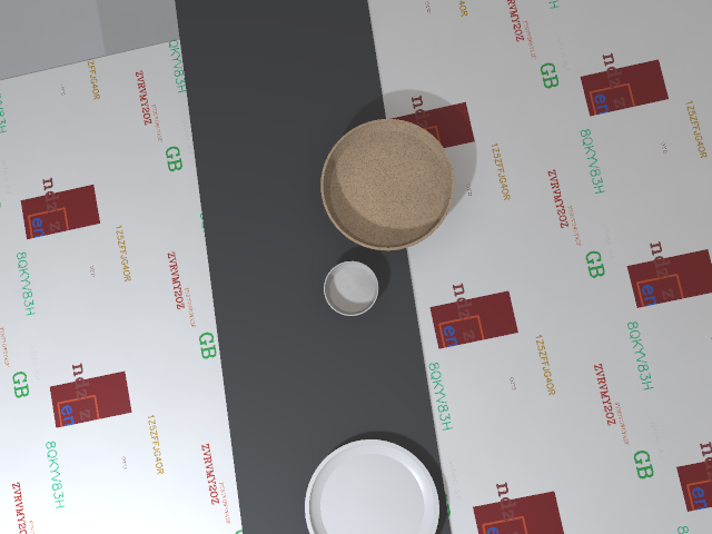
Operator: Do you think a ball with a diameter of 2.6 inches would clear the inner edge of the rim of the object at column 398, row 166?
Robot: yes
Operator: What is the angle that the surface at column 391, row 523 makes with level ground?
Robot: 0 deg
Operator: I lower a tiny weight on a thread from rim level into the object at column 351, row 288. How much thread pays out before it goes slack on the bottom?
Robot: 0.5 inches
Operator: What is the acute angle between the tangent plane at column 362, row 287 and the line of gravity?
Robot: 90 deg
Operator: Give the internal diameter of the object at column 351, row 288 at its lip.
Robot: 2.2 inches
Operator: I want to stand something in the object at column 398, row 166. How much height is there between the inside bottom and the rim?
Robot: 0.8 inches
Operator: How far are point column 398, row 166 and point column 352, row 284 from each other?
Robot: 5.5 inches
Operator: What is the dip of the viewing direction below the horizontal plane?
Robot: 82 deg
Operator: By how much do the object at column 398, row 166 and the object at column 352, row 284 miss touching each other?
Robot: 0.7 inches
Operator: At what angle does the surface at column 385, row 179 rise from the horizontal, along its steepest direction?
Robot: 0 deg
